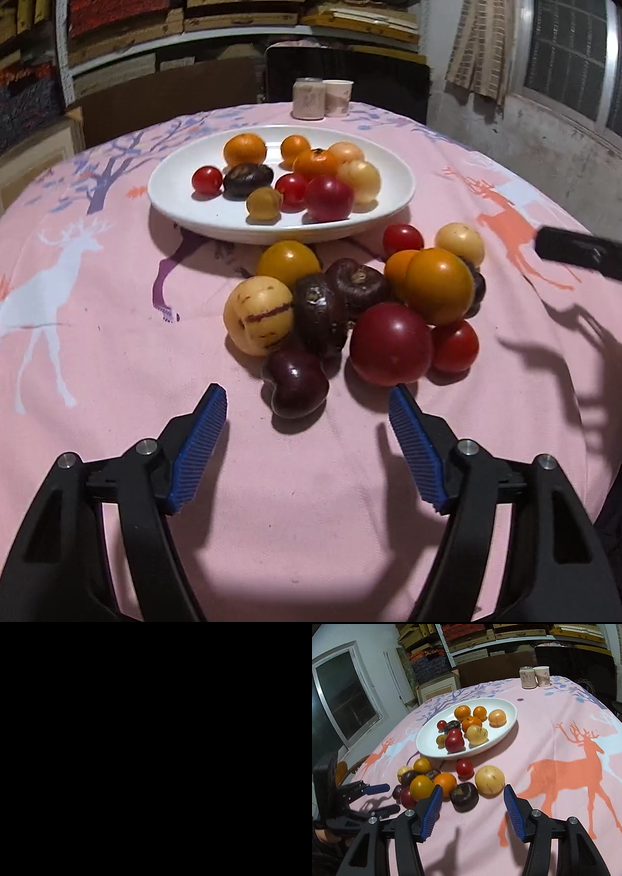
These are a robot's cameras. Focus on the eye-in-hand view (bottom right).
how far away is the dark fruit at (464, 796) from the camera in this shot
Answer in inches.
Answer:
Looks like 6.6 inches.
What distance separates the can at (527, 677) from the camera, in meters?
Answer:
Somewhere near 0.430 meters.
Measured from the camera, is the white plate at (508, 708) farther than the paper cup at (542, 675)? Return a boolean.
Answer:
false
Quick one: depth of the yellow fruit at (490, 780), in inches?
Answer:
Estimated at 6.6 inches.
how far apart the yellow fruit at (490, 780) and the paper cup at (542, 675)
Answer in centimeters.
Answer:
It comes to 49.5 centimeters.
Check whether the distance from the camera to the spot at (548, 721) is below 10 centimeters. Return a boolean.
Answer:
false
